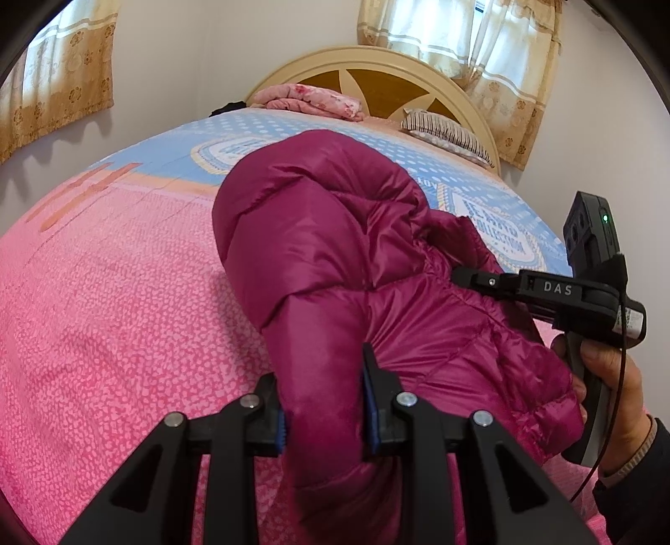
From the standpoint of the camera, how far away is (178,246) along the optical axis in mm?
237

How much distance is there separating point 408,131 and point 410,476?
62.88 inches

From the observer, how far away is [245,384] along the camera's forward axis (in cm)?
15.9

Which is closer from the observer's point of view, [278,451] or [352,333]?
[278,451]

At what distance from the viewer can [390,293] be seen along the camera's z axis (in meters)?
0.144

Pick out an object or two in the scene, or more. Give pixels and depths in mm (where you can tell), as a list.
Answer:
- magenta quilted puffer jacket (335, 251)
- cream headboard (377, 66)
- folded pink floral blanket (310, 100): 1064 mm
- striped pillow (449, 130): 1215 mm

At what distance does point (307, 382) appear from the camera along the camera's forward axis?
84mm

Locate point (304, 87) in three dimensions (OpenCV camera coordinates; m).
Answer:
(-0.128, -1.008, 1.012)

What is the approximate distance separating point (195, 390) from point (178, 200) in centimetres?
28.1

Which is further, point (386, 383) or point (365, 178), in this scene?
point (365, 178)

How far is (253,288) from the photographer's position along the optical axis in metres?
0.109

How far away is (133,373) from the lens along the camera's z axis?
136mm

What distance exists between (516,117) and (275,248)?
2068 millimetres

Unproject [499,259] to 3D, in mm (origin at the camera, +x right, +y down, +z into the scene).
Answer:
(309, -49, 391)

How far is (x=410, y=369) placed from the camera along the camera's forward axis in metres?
0.125

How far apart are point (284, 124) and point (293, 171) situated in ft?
2.788

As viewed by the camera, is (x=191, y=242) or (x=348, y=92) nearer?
(x=191, y=242)

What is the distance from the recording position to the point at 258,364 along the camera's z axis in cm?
17.2
